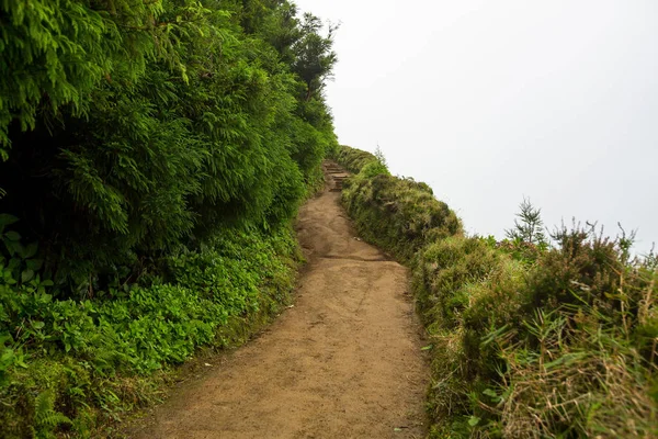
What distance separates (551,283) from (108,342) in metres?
4.39

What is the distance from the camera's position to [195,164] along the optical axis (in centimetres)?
498

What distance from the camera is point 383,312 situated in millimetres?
8383

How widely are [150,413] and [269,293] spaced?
4050mm

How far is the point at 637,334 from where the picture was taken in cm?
254

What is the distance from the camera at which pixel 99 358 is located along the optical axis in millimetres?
4121

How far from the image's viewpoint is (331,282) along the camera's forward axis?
33.2 feet

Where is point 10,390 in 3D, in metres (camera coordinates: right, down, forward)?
(-2.42, 1.30, 3.11)

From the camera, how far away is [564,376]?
266 centimetres

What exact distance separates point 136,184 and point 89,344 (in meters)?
1.73

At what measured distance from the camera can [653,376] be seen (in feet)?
7.46

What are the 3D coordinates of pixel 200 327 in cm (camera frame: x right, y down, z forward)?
(-185, 155, 586)

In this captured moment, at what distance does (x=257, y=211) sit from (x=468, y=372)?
4.38 metres

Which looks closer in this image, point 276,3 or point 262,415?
point 262,415

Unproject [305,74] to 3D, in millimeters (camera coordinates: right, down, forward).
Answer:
(-1006, -6201, 17438)

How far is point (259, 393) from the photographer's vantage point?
4.84 meters

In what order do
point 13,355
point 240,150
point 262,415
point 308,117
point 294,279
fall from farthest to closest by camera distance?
point 308,117 → point 294,279 → point 240,150 → point 262,415 → point 13,355

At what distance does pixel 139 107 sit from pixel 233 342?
3742 mm

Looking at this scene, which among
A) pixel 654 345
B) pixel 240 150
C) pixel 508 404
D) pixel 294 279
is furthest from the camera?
pixel 294 279

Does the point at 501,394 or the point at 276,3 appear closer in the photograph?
the point at 501,394

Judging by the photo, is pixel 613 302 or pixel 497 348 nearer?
pixel 613 302

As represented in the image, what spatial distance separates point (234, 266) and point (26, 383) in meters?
4.60

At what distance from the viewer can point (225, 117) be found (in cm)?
580
